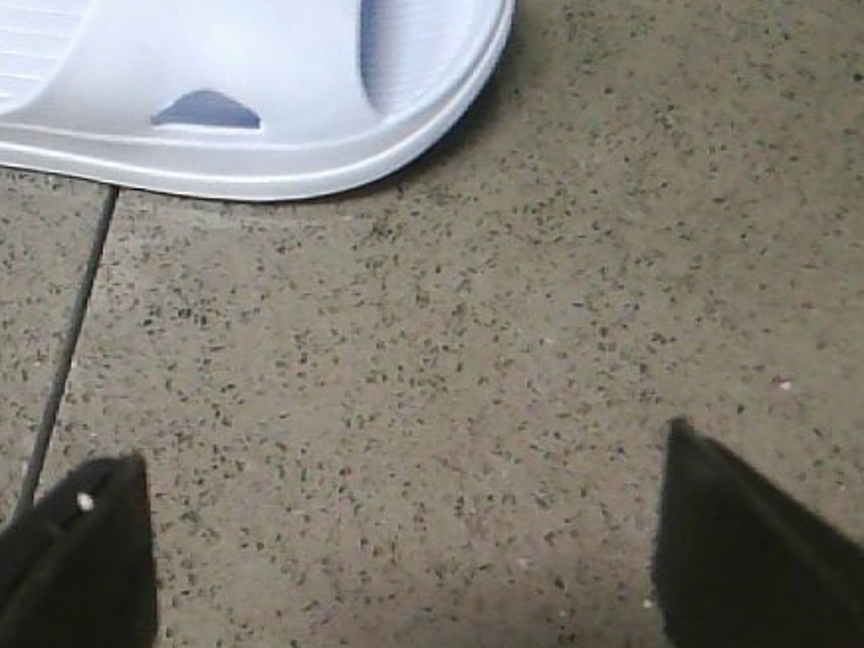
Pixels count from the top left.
For a straight-on approach to the slipper at column 211, row 34, shift the end effector 5 centimetres to the left and 3 centimetres up.
In the gripper's forward direction, the gap from the tips to the slipper at column 211, row 34 measures 18 centimetres.
